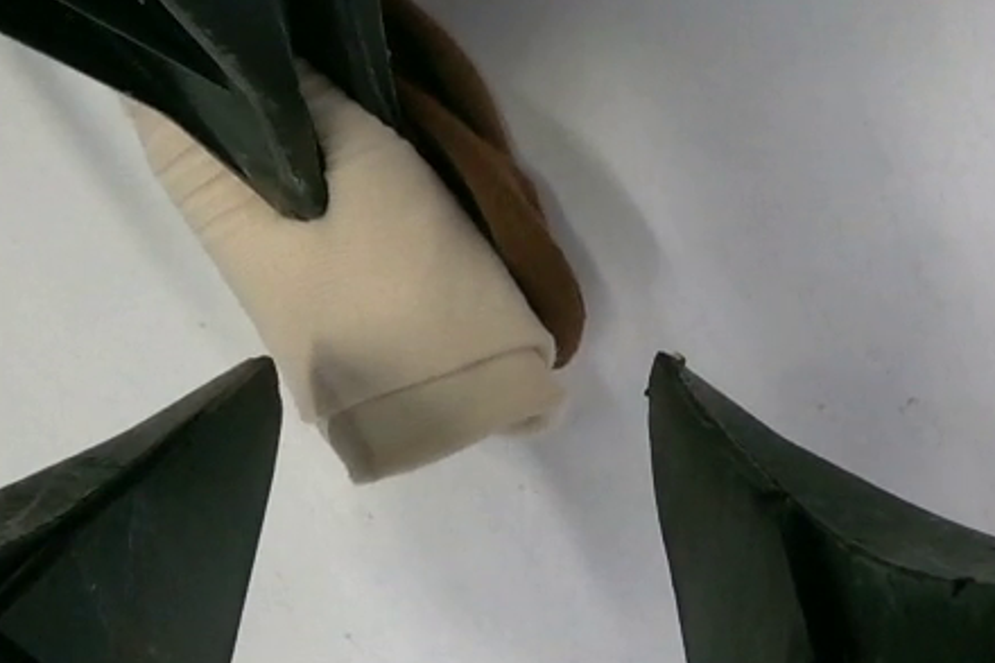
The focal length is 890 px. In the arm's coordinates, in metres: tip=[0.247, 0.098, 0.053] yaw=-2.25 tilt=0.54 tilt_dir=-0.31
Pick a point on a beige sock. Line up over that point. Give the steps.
Beige sock: pixel (399, 331)
Going straight down, the gripper lands at: (459, 382)
Offset right in the picture: about -0.009 m
Offset up in the picture: about 0.009 m
Picture right, in the arm's axes = (cos(yaw), sin(yaw)) = (cos(-2.25), sin(-2.25)) = (-0.628, -0.778)
Picture up, in the arm's axes = (-sin(yaw), cos(yaw)) = (0.778, -0.628)
Move = offset right * picture right + offset up * picture up = -0.009 * (-0.628, -0.778) + 0.009 * (0.778, -0.628) = (0.013, 0.001) m
Goal = tip + move = (0.247, 0.098) + (0.013, 0.001) = (0.260, 0.099) m
Length of the move = sqrt(0.013^2 + 0.001^2) = 0.013 m
Lined up to begin with (within 0.02 m)? 0.013 < 0.02, so yes
